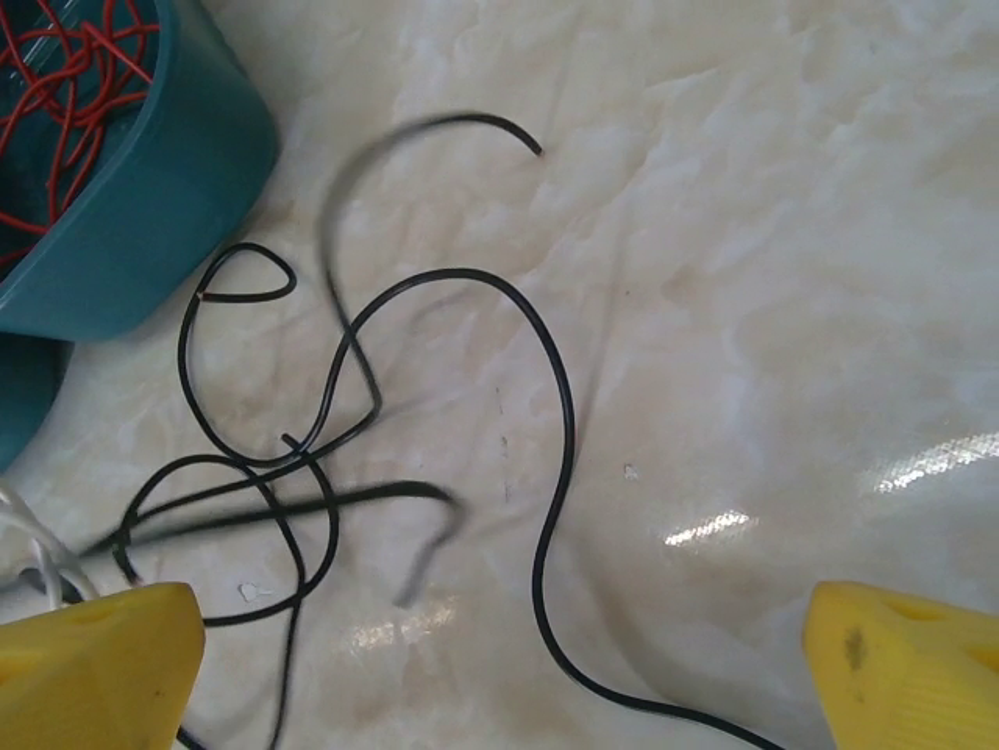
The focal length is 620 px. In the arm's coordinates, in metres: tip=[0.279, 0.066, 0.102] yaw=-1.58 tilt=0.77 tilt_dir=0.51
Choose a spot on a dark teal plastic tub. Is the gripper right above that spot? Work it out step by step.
Dark teal plastic tub: at (178, 178)
Spot straight below the gripper: (644, 562)
Error right in the picture ~ -0.149 m
Error up in the picture ~ 0.133 m
Picture right, in the arm's axes = (cos(yaw), sin(yaw)) = (cos(-1.58), sin(-1.58)) = (-0.009, -1.000)
Picture up, in the arm's axes = (-sin(yaw), cos(yaw)) = (1.000, -0.009)
Move = error right * picture right + error up * picture up = -0.149 * (-0.009, -1.000) + 0.133 * (1.000, -0.009) = (0.134, 0.148) m
New position = tip + move = (0.279, 0.066) + (0.134, 0.148) = (0.413, 0.214) m
Distance to move = sqrt(0.134**2 + 0.148**2) = 0.200 m
Lined up (within 0.02 m)? 0.200 >= 0.02, so no
